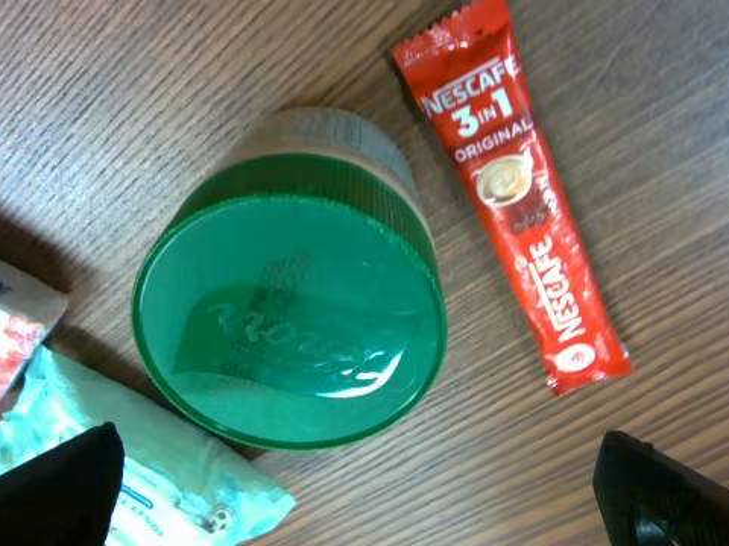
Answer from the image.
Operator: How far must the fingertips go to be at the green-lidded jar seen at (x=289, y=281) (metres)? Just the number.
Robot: 0.035
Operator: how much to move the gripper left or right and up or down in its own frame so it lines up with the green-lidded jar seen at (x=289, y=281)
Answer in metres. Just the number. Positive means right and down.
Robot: (-0.013, -0.029)
